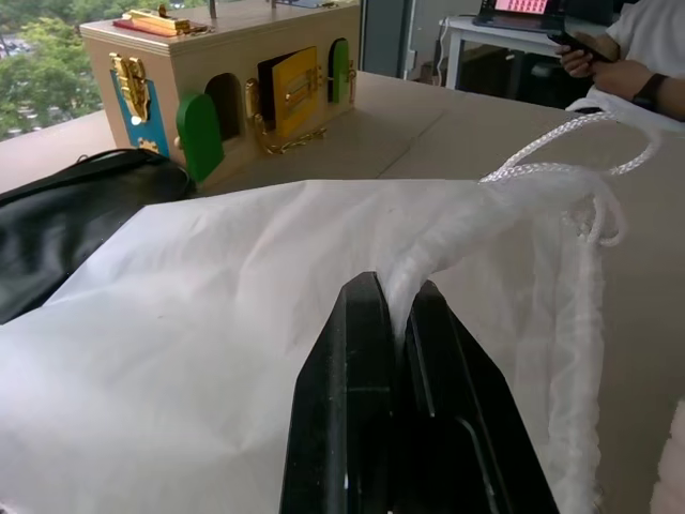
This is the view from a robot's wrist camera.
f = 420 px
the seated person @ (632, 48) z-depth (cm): 99.0
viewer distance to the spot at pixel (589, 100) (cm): 91.9
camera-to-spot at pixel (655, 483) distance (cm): 18.7
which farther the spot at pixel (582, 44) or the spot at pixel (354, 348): spot at pixel (582, 44)
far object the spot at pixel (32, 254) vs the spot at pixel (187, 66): spot at pixel (187, 66)
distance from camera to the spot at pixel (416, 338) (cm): 6.8
